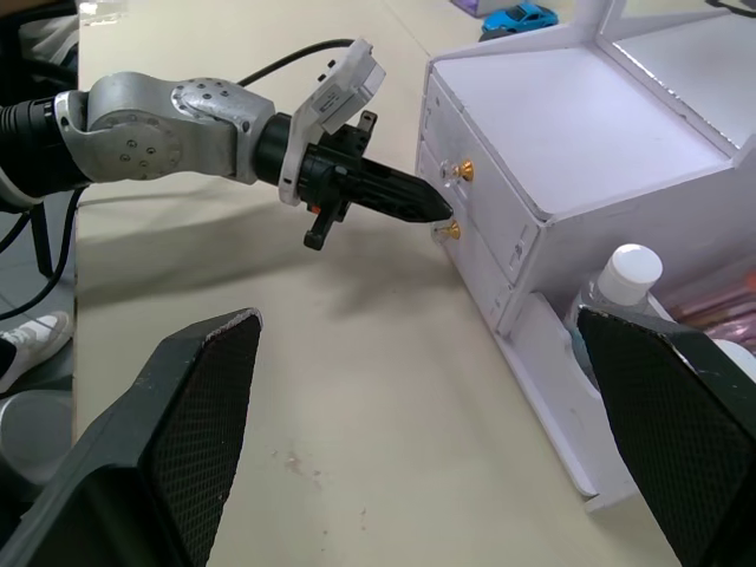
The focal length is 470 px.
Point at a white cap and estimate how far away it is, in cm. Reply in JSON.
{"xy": [633, 268], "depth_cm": 21.4}
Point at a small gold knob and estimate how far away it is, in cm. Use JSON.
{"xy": [466, 170], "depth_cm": 28.3}
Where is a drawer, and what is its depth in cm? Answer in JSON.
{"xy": [508, 227], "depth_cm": 25.8}
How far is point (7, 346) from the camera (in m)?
0.966
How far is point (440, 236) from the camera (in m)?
0.355
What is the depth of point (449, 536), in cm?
24.8
